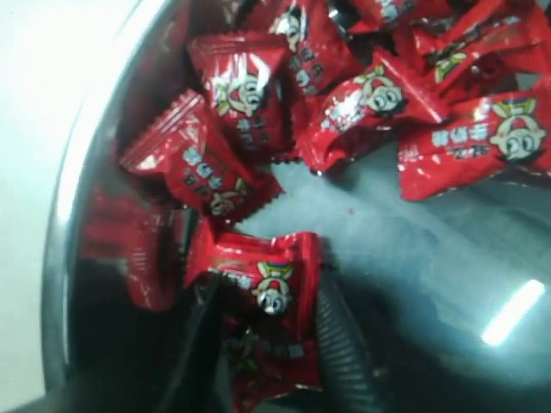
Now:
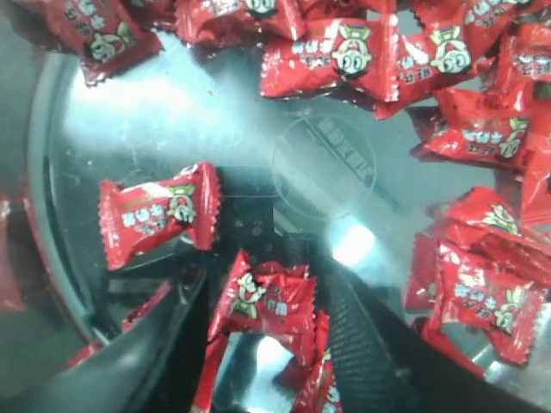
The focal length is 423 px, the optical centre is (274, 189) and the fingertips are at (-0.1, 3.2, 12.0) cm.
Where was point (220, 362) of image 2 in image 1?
out of view
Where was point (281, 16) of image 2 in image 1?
[414, 104]
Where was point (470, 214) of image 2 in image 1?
out of view
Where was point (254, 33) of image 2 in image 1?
[384, 135]
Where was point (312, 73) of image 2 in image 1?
[466, 166]
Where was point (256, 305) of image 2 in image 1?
out of view
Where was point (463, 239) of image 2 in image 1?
out of view
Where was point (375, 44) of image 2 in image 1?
[546, 115]
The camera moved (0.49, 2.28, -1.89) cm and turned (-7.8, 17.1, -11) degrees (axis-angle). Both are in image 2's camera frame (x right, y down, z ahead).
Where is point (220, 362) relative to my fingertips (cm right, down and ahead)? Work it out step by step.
Same point in image 1: out of view, so can't triangulate
Depth by eye ≈ 14.4 cm
Right of the camera = (x - centre x) · depth / focal length = (220 - 274) · 14.4 / 423 = -1.8 cm
Down from the camera = (y - centre y) · depth / focal length = (362 - 189) · 14.4 / 423 = 5.9 cm
From the fingertips = (right, down, depth) - fingertips = (-1.8, 5.9, 14.4) - (-0.1, 3.2, 12.0) = (-1.7, 2.7, 2.4) cm
If I closed now, would that point be between the fingertips? no
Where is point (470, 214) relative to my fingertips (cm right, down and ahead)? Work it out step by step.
Same point in image 1: out of view, so can't triangulate
Depth by eye ≈ 14.2 cm
Right of the camera = (x - centre x) · depth / focal length = (470 - 274) · 14.2 / 423 = 6.6 cm
Down from the camera = (y - centre y) · depth / focal length = (214 - 189) · 14.2 / 423 = 0.8 cm
From the fingertips = (right, down, depth) - fingertips = (6.6, 0.8, 14.2) - (-0.1, 3.2, 12.0) = (6.7, -2.4, 2.2) cm
If I closed now, would that point be between the fingertips? no
